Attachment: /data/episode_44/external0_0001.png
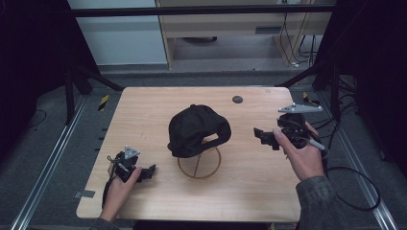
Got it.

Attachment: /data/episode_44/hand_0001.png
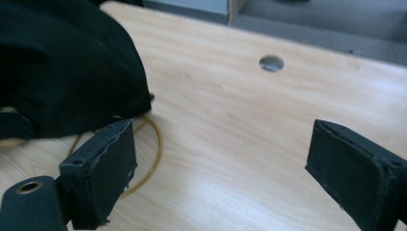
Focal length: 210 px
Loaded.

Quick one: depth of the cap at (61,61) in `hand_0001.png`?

135 millimeters.

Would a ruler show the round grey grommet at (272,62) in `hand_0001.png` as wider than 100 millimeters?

No.

